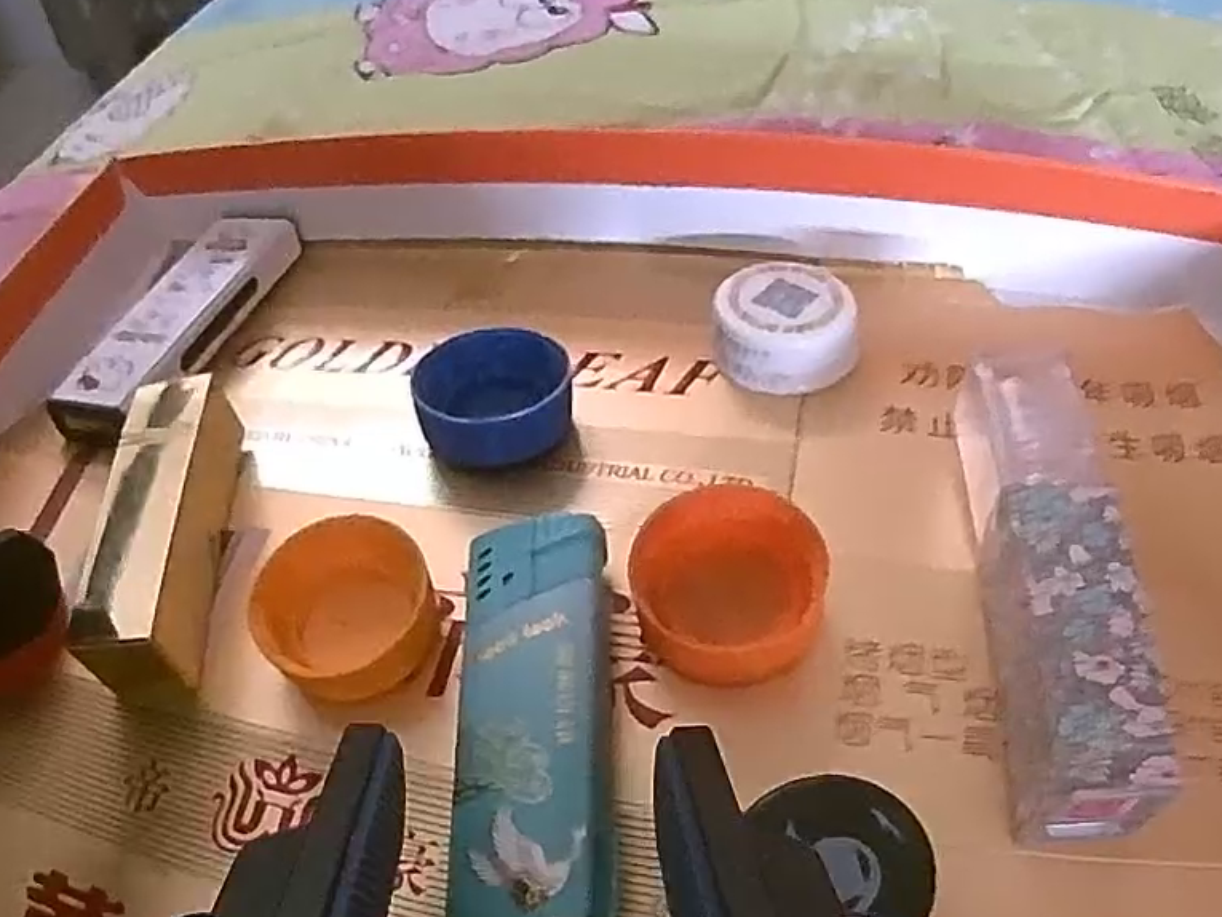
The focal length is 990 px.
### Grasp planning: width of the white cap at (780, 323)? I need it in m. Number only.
0.028

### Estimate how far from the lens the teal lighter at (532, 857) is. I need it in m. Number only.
0.124

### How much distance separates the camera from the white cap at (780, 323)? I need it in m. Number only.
0.184

